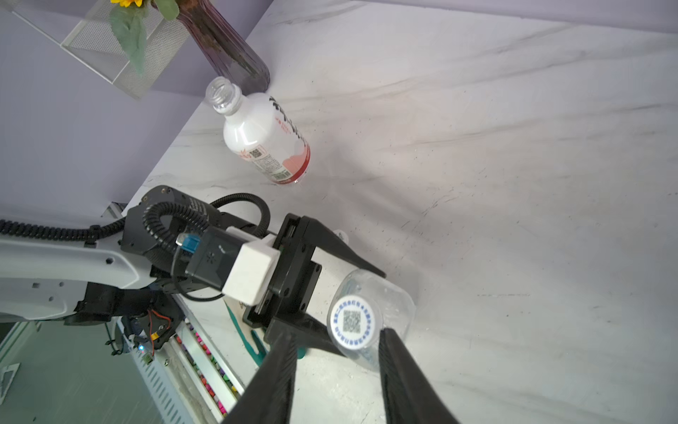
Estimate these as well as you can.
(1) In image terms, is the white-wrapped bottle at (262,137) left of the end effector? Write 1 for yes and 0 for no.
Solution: 1
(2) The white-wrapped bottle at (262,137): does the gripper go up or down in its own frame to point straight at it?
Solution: up
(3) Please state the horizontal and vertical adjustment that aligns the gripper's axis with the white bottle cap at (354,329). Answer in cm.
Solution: 1.1 centimetres right, 4.1 centimetres down
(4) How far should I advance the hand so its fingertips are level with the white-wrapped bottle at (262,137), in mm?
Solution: 193 millimetres
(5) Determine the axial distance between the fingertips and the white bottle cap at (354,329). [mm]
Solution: 38 millimetres
